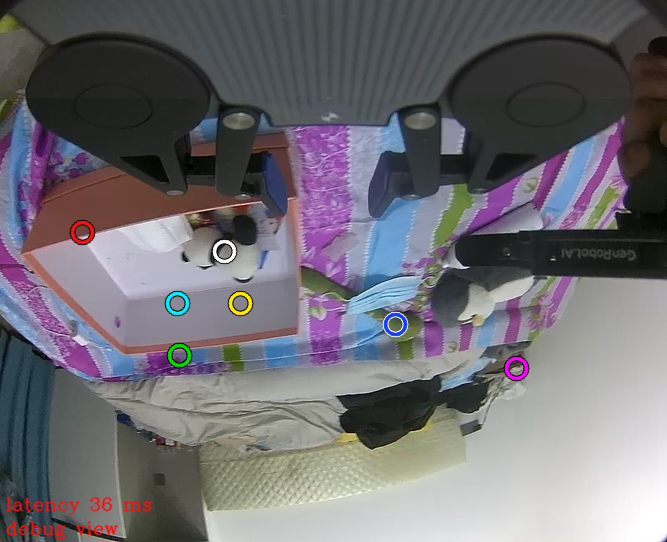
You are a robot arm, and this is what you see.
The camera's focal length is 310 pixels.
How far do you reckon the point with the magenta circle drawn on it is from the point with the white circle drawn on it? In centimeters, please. About 210.7 cm apart.
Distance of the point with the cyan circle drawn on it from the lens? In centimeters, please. It's about 54.5 cm away.
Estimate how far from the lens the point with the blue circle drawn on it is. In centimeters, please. About 78.2 cm from the camera.
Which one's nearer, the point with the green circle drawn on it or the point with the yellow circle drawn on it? Should be the point with the yellow circle drawn on it.
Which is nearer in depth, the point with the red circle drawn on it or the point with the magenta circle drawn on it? The point with the red circle drawn on it, it seems.
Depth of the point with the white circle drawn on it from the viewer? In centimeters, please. Close to 37.2 cm.
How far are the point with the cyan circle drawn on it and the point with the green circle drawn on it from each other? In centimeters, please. That's roughly 27.5 cm.
